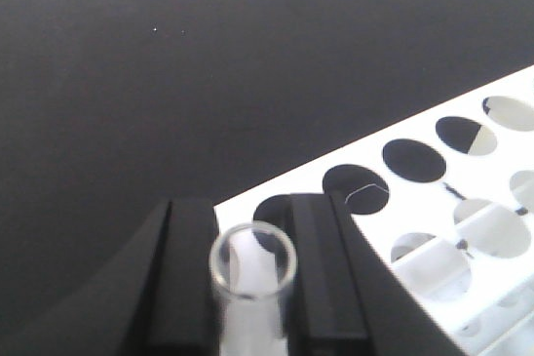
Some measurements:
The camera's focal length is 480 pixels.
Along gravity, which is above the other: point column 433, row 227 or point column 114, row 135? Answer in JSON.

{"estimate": "point column 433, row 227"}

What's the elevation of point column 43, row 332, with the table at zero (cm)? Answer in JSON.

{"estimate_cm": 16.0}

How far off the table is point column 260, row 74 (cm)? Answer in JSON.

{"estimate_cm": 0.0}

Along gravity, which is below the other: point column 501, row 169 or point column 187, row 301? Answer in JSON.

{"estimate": "point column 501, row 169"}

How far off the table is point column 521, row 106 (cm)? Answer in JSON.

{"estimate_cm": 9.3}

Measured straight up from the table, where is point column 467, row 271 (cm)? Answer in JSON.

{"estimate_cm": 9.3}

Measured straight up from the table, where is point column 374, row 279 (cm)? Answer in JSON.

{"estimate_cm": 15.1}

